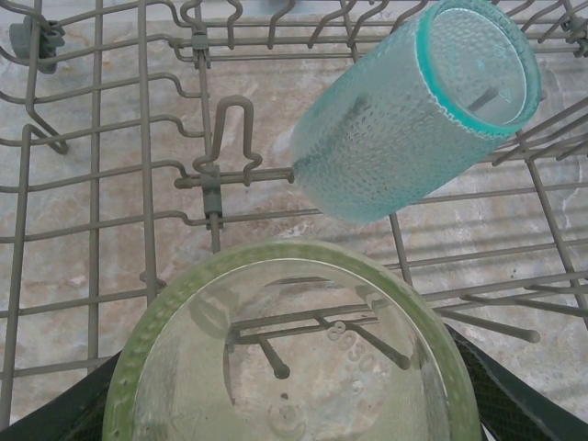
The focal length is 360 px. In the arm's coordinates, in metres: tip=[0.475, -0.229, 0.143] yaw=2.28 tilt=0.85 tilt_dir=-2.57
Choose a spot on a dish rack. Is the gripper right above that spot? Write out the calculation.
Dish rack: at (46, 54)
Where the gripper would land: (264, 352)
Gap right in the picture ≈ -0.155 m
Gap up in the picture ≈ 0.190 m
Picture right, in the arm's axes = (cos(yaw), sin(yaw)) = (cos(2.28), sin(2.28)) = (-0.651, 0.759)
Picture up, in the arm's axes = (-sin(yaw), cos(yaw)) = (-0.759, -0.651)
Move = gap right × picture right + gap up × picture up = -0.155 × (-0.651, 0.759) + 0.190 × (-0.759, -0.651) = (-0.043, -0.241) m
New position = tip + move = (0.475, -0.229) + (-0.043, -0.241) = (0.432, -0.470) m
Distance to move = √((-0.043)² + (-0.241)²) = 0.245 m
Lined up (within 0.02 m)? 0.245 ≥ 0.02, so no
